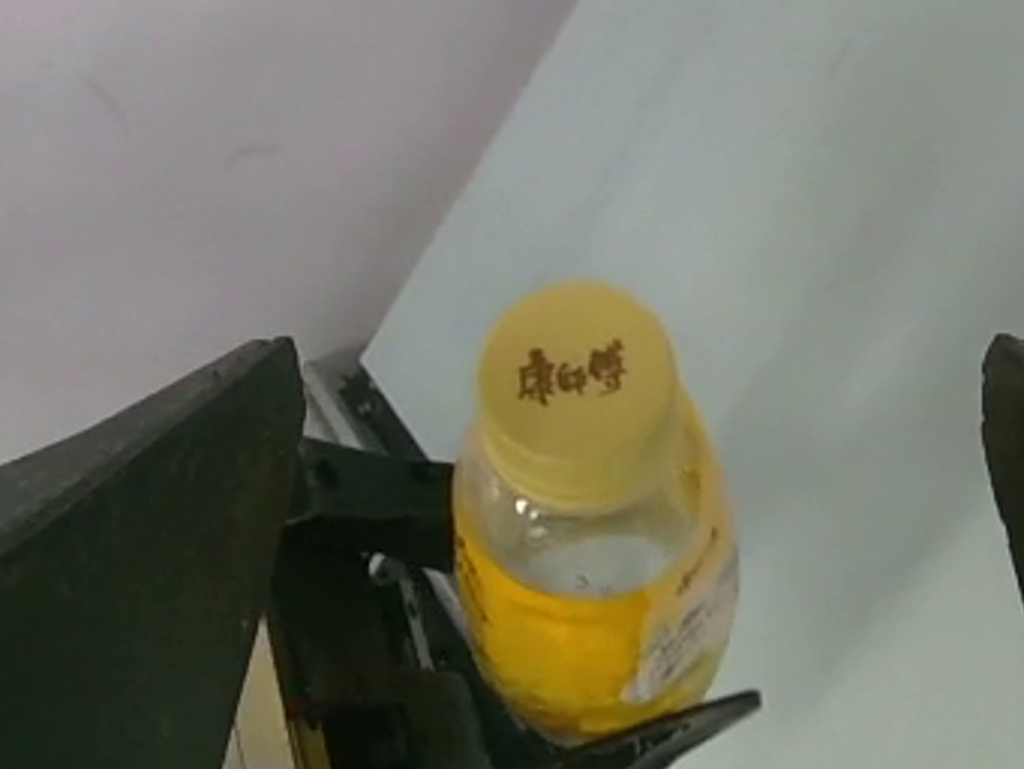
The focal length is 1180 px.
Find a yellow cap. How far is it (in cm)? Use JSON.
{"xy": [578, 389], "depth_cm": 16.7}
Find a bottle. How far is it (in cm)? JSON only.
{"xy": [596, 554], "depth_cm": 18.9}
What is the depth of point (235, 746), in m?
0.209
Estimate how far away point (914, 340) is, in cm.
49.3
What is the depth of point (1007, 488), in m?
0.140
